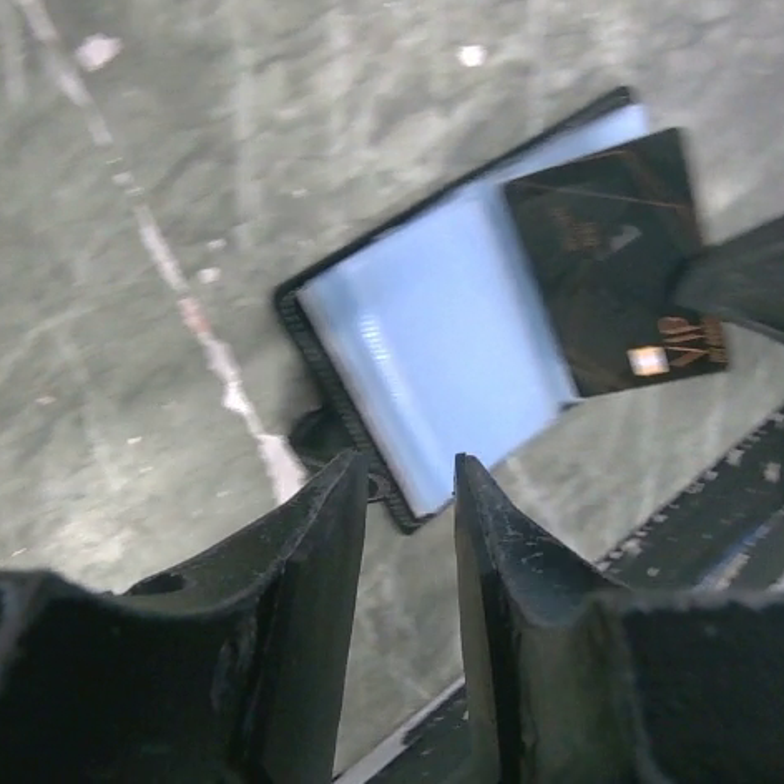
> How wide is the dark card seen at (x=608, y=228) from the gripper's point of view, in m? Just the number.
0.049
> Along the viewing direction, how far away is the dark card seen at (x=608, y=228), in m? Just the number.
0.193
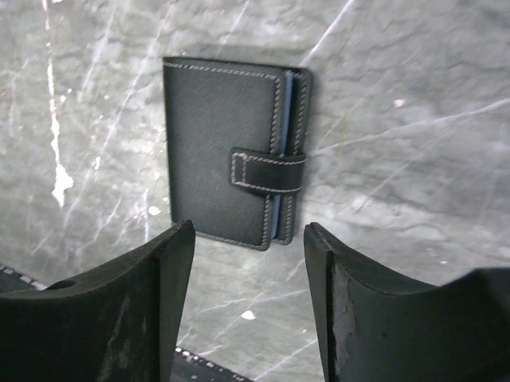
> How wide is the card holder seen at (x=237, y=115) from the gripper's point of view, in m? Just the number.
0.081
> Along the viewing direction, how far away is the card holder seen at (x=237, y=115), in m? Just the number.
0.161
